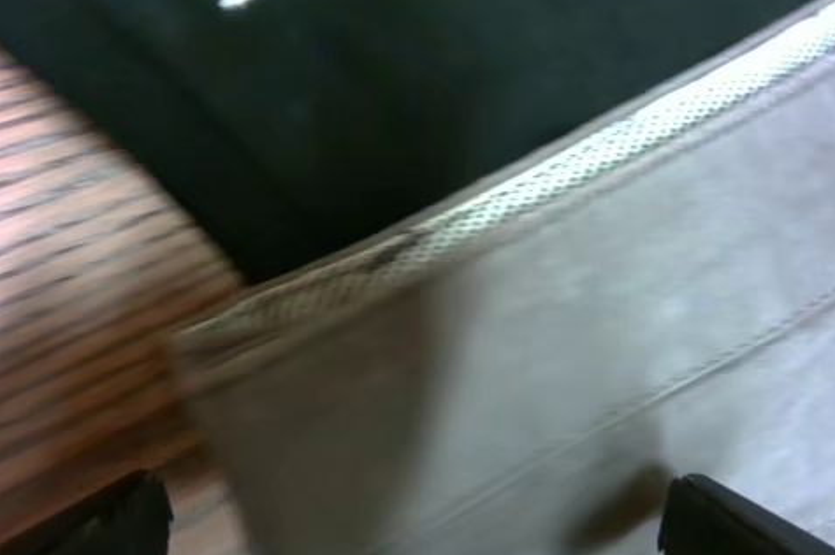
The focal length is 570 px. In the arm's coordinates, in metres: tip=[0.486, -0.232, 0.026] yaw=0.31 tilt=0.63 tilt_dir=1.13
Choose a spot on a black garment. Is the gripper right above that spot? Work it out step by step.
Black garment: pixel (312, 109)
Going straight down, the gripper lands at: (413, 503)
Error right in the picture ≈ -0.016 m
Error up in the picture ≈ 0.066 m
Picture right, in the arm's axes = (cos(yaw), sin(yaw)) = (cos(0.31), sin(0.31)) = (0.952, 0.305)
Picture up, in the arm's axes = (-sin(yaw), cos(yaw)) = (-0.305, 0.952)
Move = error right × picture right + error up × picture up = -0.016 × (0.952, 0.305) + 0.066 × (-0.305, 0.952) = (-0.035, 0.058) m
Target = tip + move = (0.486, -0.232) + (-0.035, 0.058) = (0.451, -0.174) m
Length of the move = √((-0.035)² + 0.058²) = 0.068 m
Lined up (within 0.02 m)? 0.068 ≥ 0.02, so no
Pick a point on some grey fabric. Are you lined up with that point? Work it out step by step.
Grey fabric: pixel (719, 325)
Going straight down, the gripper lands at: (413, 503)
Error right in the picture ≈ 0.049 m
Error up in the picture ≈ 0.029 m
Picture right, in the arm's axes = (cos(yaw), sin(yaw)) = (cos(0.31), sin(0.31)) = (0.952, 0.305)
Picture up, in the arm's axes = (-sin(yaw), cos(yaw)) = (-0.305, 0.952)
Move = error right × picture right + error up × picture up = 0.049 × (0.952, 0.305) + 0.029 × (-0.305, 0.952) = (0.038, 0.043) m
Target = tip + move = (0.486, -0.232) + (0.038, 0.043) = (0.524, -0.189) m
Length of the move = √(0.038² + 0.043²) = 0.057 m
Lined up (within 0.02 m)? 0.057 ≥ 0.02, so no
